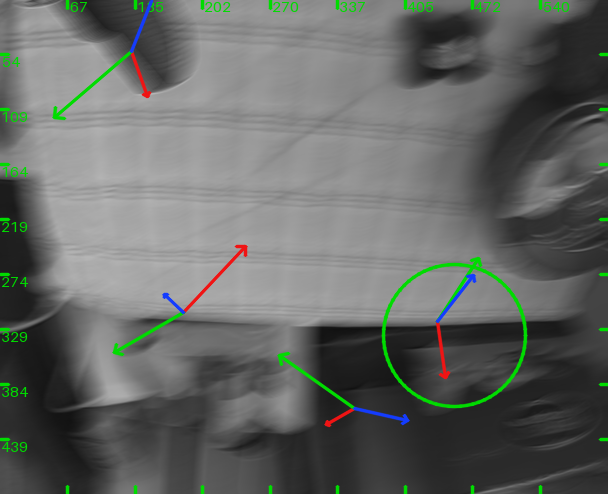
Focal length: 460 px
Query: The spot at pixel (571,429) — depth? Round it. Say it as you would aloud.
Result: fifty-two centimetres
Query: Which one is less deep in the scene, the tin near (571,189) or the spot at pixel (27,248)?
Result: the tin near (571,189)
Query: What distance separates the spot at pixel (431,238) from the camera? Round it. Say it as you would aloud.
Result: twenty-eight centimetres
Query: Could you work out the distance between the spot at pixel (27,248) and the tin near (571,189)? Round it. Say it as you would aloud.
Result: fifty-three centimetres
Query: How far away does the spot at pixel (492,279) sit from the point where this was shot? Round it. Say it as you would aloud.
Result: thirty-one centimetres
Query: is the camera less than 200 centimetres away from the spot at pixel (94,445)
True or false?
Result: true
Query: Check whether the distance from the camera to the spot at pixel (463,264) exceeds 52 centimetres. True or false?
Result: false
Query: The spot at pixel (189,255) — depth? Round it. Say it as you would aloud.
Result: twenty-nine centimetres
